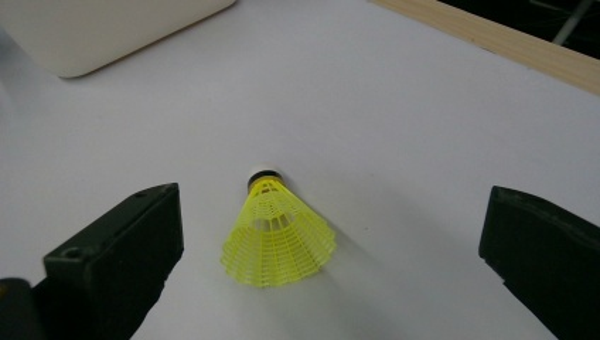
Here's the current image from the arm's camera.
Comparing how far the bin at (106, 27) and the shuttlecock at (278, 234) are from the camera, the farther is the bin.
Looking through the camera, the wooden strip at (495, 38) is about 0.347 meters away.
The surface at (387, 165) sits 0.237 meters from the camera.
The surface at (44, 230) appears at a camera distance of 0.224 meters.
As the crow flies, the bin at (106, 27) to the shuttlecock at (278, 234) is 0.273 meters.
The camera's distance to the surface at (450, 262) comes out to 0.191 meters.
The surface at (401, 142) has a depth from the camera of 0.249 meters.
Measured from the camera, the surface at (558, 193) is 0.213 meters away.
